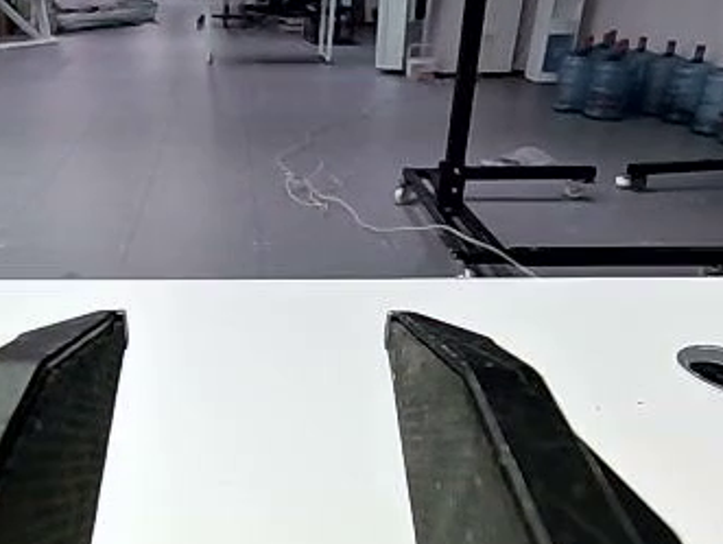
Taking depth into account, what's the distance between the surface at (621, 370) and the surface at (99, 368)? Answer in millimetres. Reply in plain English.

roughly 349 millimeters

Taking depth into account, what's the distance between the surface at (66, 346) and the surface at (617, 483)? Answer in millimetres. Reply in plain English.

roughly 59 millimeters

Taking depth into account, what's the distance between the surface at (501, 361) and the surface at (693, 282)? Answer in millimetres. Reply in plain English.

roughly 453 millimeters

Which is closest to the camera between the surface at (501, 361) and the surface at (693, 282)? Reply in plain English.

The surface at (501, 361), by the look of it.

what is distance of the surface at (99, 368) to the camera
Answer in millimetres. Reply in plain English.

About 83 millimeters.

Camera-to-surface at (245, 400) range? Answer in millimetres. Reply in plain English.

325 millimeters or so.

